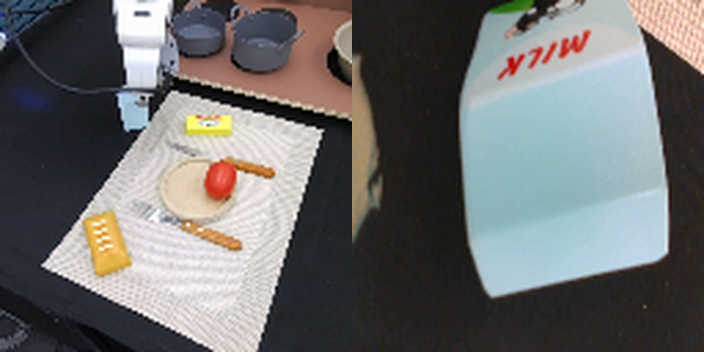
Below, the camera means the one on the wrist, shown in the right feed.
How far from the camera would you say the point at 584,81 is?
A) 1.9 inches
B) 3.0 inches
B) 3.0 inches
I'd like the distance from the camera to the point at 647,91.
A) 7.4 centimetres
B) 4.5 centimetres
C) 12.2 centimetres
A) 7.4 centimetres
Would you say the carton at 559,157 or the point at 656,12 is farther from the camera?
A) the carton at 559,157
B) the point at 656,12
B) the point at 656,12
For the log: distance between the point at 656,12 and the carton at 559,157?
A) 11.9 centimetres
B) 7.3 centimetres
B) 7.3 centimetres
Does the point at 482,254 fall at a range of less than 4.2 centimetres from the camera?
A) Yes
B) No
B) No
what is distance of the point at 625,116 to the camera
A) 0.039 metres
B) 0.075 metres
B) 0.075 metres
